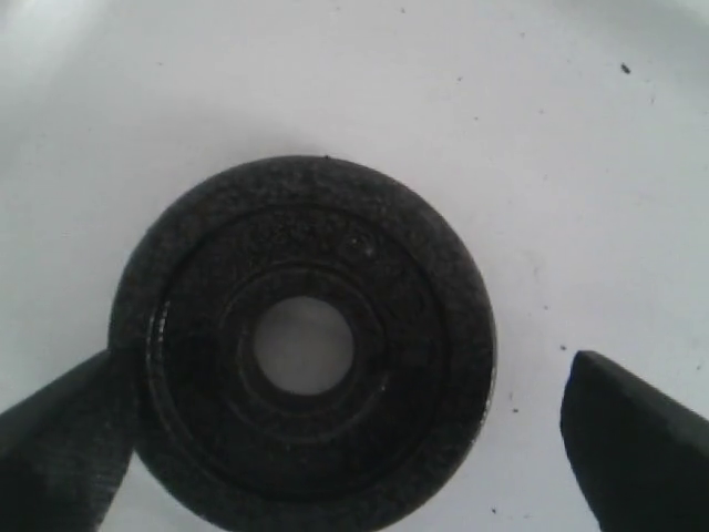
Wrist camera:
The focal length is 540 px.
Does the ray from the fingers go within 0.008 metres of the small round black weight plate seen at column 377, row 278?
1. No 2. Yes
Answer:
1
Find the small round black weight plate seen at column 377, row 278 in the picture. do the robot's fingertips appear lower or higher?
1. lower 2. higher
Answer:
1
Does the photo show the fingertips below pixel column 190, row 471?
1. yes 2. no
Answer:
2
